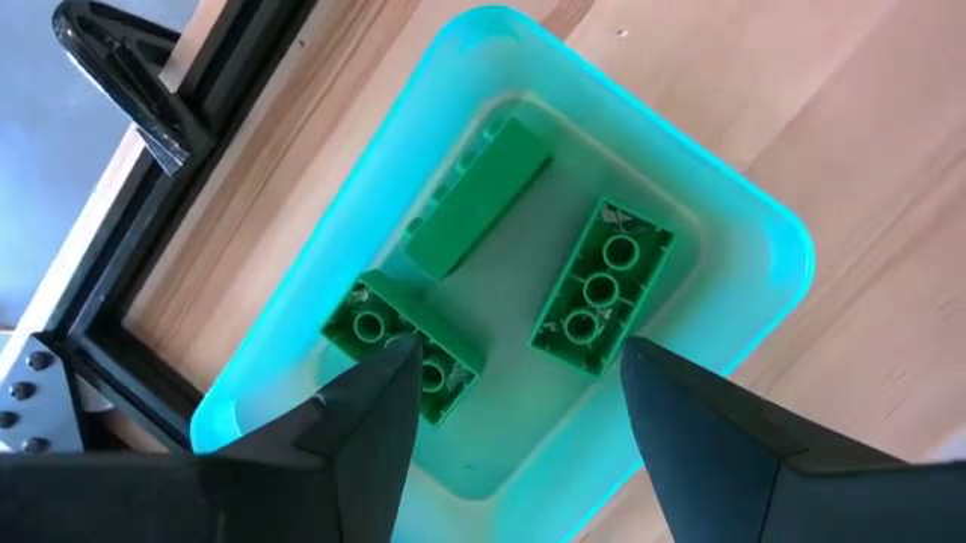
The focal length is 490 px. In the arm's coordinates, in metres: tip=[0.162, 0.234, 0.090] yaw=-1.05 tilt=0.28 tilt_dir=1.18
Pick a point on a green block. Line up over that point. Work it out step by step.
Green block: at (619, 257)
Where the gripper would land: (550, 297)
Offset right in the picture ~ 0.026 m
Offset up in the picture ~ 0.016 m
Picture right, in the arm's axes = (cos(yaw), sin(yaw)) = (cos(-1.05), sin(-1.05)) = (0.498, -0.867)
Picture up, in the arm's axes = (-sin(yaw), cos(yaw)) = (0.867, 0.498)
Move = offset right * picture right + offset up * picture up = 0.026 * (0.498, -0.867) + 0.016 * (0.867, 0.498) = (0.027, -0.015) m
Target = tip + move = (0.162, 0.234) + (0.027, -0.015) = (0.189, 0.219) m
Distance to move = sqrt(0.027**2 + (-0.015)**2) = 0.031 m
Lined up to begin with (within 0.02 m)? 0.031 >= 0.02, so no
